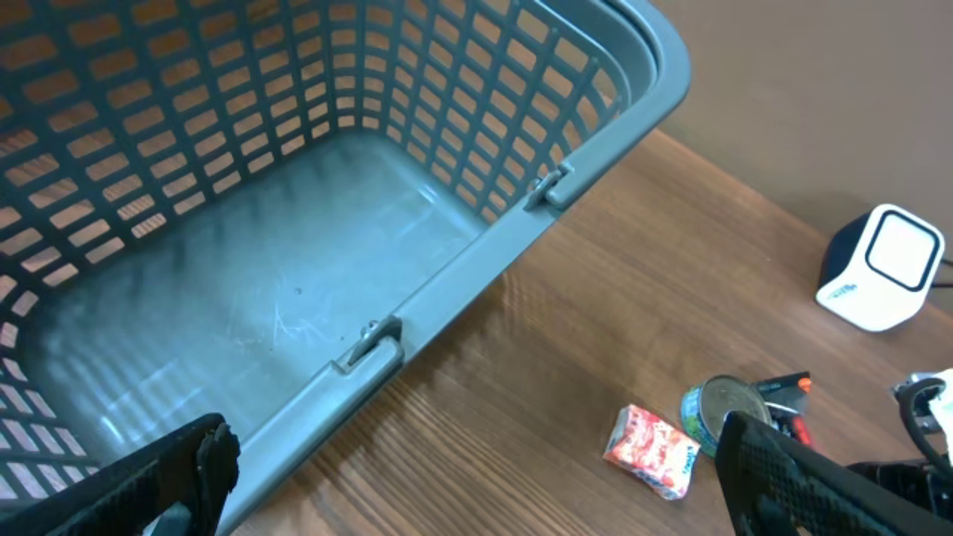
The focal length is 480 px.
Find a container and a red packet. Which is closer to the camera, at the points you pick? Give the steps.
Container: pixel (292, 164), depth: about 47.4 cm
Red packet: pixel (652, 451), depth: about 41.4 cm
Comparison: 41.4 < 47.4
Answer: red packet
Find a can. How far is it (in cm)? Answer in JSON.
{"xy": [722, 395], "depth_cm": 45.7}
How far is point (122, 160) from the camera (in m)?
0.344
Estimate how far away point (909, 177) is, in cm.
56.2
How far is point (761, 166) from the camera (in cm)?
64.7
